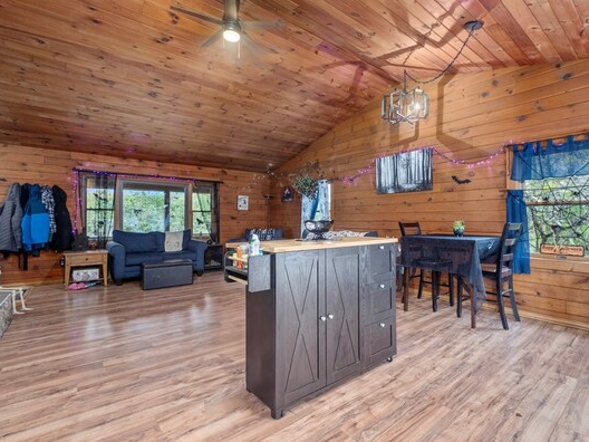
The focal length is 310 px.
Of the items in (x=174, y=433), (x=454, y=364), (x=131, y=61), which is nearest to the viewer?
(x=174, y=433)

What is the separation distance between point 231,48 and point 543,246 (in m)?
4.32

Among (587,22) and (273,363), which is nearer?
(273,363)

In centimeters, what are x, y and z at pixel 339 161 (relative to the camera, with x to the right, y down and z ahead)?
(90, -116, 606)

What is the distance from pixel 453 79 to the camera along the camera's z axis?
13.8 feet

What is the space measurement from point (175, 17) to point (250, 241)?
2845 mm

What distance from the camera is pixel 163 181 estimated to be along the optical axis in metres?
6.80

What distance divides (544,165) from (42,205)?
724 cm

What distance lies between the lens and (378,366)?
237 centimetres

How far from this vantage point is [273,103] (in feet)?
16.9

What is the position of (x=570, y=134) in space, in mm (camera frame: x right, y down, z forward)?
(2952, -923, 3135)

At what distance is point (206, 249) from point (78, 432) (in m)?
5.00

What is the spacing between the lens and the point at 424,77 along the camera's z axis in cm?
441

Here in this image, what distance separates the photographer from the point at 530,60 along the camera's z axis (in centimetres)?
331

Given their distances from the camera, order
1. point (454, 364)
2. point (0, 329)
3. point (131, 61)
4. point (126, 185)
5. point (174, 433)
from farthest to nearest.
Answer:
point (126, 185)
point (131, 61)
point (0, 329)
point (454, 364)
point (174, 433)

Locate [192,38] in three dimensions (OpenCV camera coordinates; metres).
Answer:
(-1.14, -2.06, 3.63)

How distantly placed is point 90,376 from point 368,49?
4.20 m

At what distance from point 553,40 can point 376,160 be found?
2785 millimetres

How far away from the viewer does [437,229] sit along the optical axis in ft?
14.4

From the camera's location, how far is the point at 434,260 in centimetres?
344

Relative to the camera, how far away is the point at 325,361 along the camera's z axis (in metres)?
2.02

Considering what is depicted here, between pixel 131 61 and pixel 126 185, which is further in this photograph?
pixel 126 185

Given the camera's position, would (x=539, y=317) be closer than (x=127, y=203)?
Yes
